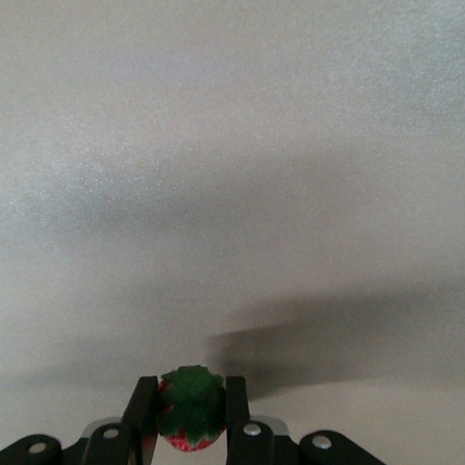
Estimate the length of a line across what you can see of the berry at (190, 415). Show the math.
Physical size ≈ 3.0 cm
Edges: (190, 366), (190, 450)
Size in pixels = 450 - 366 = 84 px
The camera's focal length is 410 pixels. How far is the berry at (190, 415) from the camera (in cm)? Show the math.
Depth = focal length * physical size / size in pixels = 410 * 3.0 / 84 = 14.6 cm
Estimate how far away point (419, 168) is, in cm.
13.9
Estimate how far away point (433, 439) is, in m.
0.168
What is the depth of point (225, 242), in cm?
16.4
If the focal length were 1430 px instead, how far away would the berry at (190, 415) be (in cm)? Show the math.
Depth = focal length * physical size / size in pixels = 1430 * 3.0 / 84 = 51.1 cm
